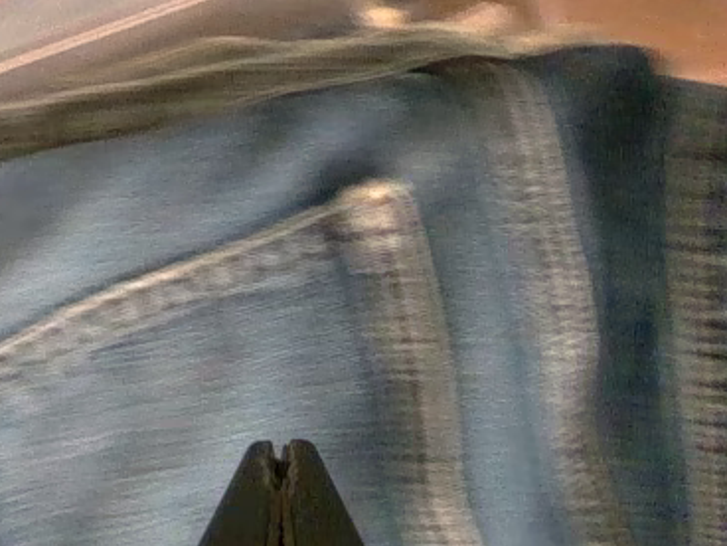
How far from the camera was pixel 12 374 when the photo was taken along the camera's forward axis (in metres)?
0.16

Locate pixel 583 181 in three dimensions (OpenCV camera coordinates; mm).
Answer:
(57, -25, 176)

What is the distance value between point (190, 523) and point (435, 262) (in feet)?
0.32

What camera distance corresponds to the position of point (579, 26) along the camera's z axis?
0.31m

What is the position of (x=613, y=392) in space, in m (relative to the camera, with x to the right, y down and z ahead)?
(0.070, 0.034, 0.194)

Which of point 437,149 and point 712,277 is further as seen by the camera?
point 712,277

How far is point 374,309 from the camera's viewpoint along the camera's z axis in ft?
0.56

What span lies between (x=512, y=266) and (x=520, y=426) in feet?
0.15

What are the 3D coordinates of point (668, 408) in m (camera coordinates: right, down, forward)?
(0.087, 0.039, 0.197)

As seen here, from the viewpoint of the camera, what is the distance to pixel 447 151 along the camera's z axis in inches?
6.60

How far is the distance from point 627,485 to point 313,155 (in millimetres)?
135

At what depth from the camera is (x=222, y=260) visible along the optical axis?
161mm

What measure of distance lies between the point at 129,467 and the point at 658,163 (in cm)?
16.3

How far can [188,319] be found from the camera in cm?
16.3

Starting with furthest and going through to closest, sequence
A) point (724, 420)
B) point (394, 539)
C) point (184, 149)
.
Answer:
point (724, 420), point (394, 539), point (184, 149)

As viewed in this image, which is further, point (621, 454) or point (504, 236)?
point (621, 454)

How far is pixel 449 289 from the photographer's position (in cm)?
17.1

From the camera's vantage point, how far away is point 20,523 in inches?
6.49

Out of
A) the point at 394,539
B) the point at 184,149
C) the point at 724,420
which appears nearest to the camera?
the point at 184,149

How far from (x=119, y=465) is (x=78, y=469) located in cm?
1.1

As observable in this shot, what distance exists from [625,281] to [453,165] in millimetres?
60

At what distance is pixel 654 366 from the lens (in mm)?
194
